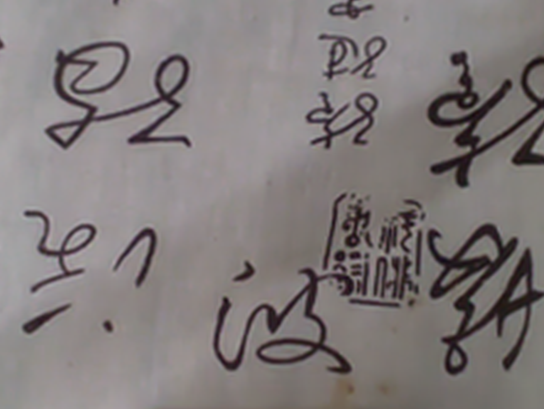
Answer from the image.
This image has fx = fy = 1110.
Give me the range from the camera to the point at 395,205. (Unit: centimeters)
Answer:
Approximately 31.6 cm.
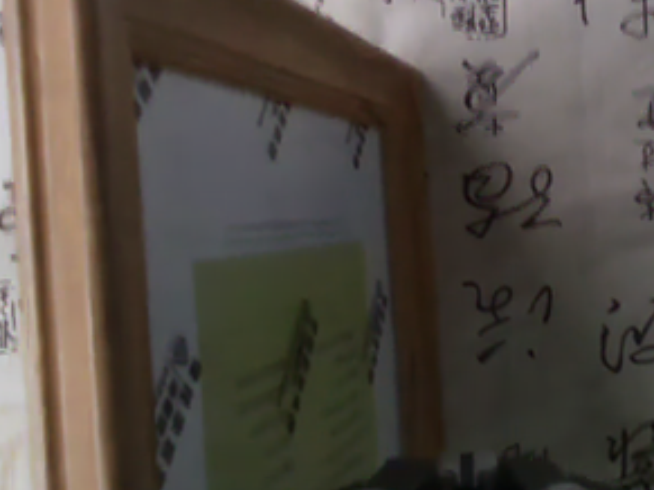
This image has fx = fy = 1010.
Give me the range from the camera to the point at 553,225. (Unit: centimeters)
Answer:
Approximately 42.3 cm.
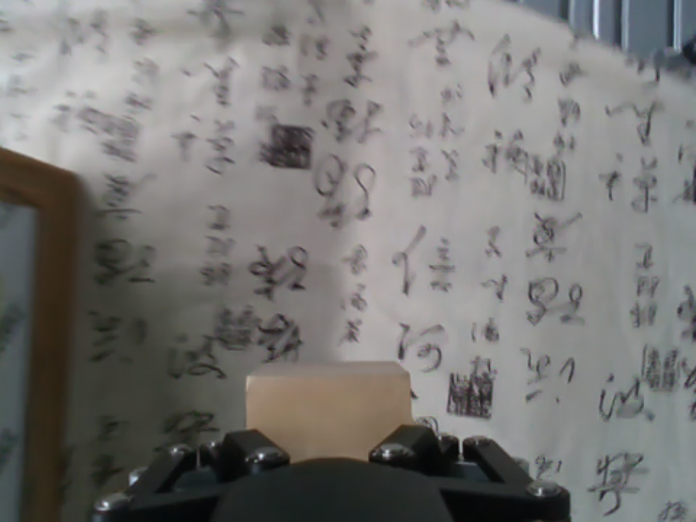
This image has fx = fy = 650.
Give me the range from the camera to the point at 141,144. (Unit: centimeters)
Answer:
Approximately 46.0 cm.
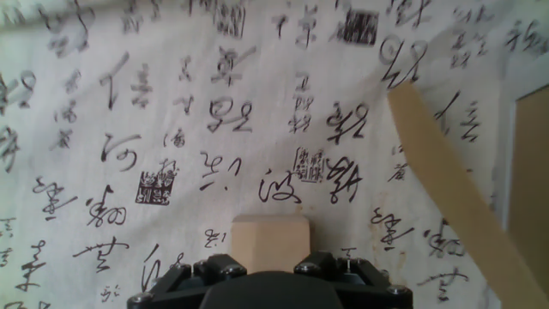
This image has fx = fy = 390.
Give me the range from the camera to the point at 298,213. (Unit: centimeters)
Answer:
Approximately 34.8 cm.
